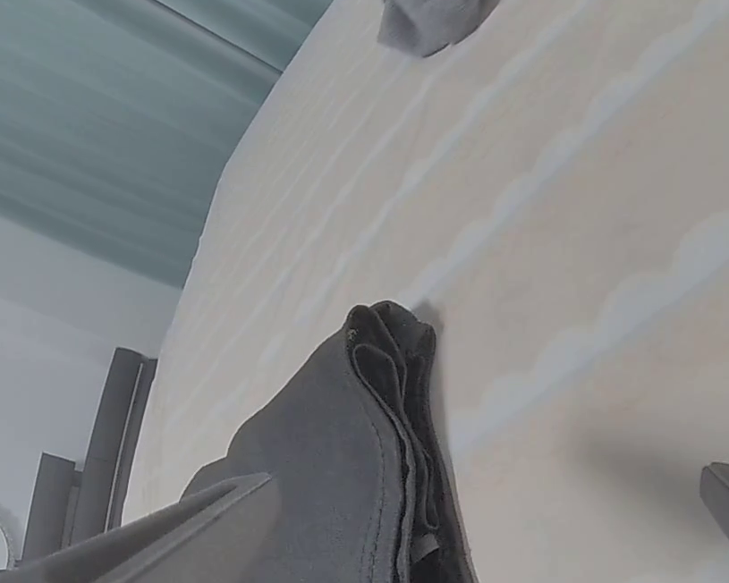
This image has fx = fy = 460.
Q: Tell me the distance from the viewpoint to point (x=67, y=302).
[1] 42.9 inches
[2] 94.2 inches
A: [2]
Q: Give the depth of point (x=369, y=409) relative to the camera.
[1] 5.0 inches
[2] 16.4 inches
[3] 7.4 inches
[4] 11.0 inches
A: [3]
Q: How far into the scene is point (x=627, y=511), counting from the camera?
[1] 4.0 inches
[2] 2.2 inches
[3] 1.2 inches
[4] 7.3 inches
A: [1]
Q: how much farther is point (x=160, y=458) compared to point (x=548, y=117)
[1] 70.2 inches
[2] 47.4 inches
[3] 21.6 inches
[4] 32.0 inches
A: [3]
Q: Using depth, how far is point (x=612, y=15) from point (x=623, y=492)?
[1] 12.0 inches
[2] 7.4 inches
A: [2]
Q: Who is nearer to the camera, point (x=612, y=15) or point (x=623, y=492)?
[1] point (x=623, y=492)
[2] point (x=612, y=15)
A: [1]
